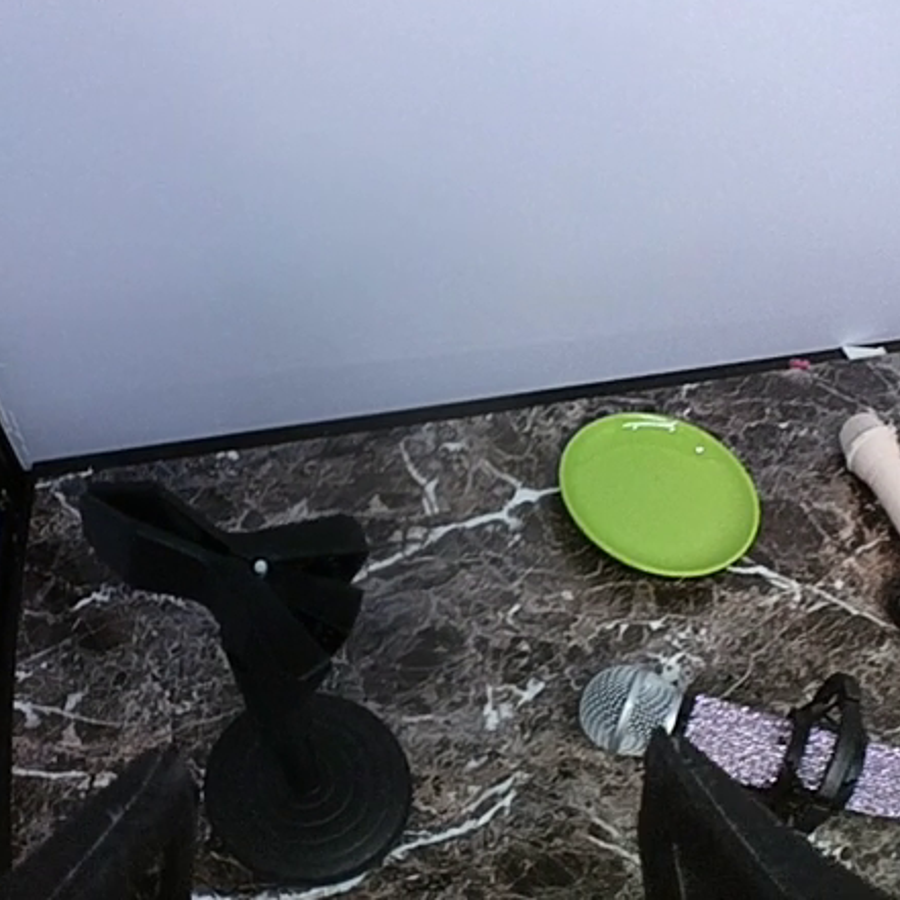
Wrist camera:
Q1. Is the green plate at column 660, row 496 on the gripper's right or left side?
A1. Right.

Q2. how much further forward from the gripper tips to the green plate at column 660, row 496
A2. ~350 mm.

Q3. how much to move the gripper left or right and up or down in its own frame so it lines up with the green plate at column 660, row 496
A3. Right by 180 mm; down by 161 mm.

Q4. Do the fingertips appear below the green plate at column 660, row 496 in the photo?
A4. Yes.

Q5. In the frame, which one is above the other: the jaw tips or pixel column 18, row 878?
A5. The jaw tips.

